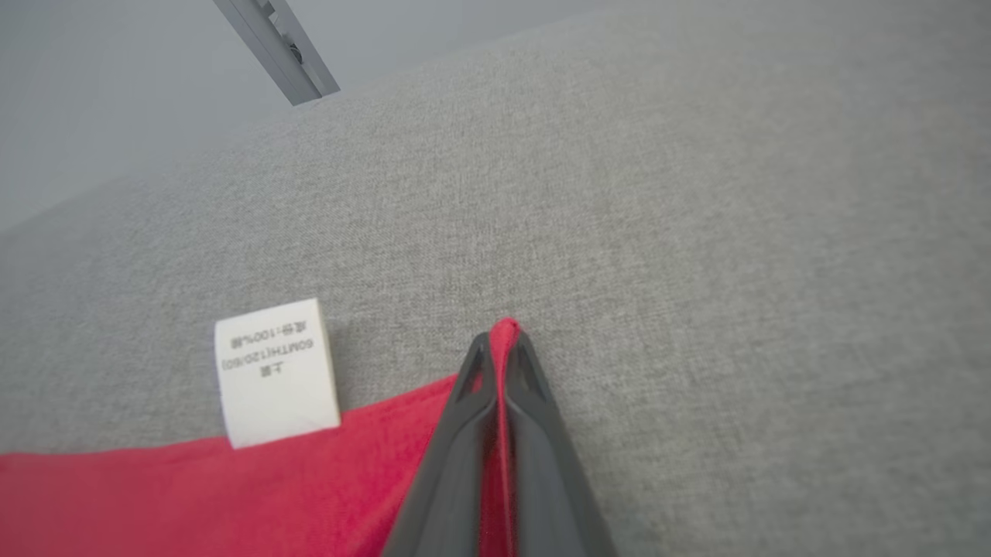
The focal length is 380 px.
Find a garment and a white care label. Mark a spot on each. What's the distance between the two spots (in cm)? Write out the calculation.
Garment: at (297, 496), depth ≈ 8.6 cm
White care label: at (273, 350), depth ≈ 9.6 cm
Difference in the image plane ≈ 3.3 cm
Depth difference = 9.6 − 8.6 = 1.0 cm
Straight-line distance = √(difference in the image plane² + depth difference²) = √(3.3² + 1.0²) = 3.4 cm
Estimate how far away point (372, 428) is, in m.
0.090
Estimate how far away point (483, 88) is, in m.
0.178
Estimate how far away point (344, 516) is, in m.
0.082
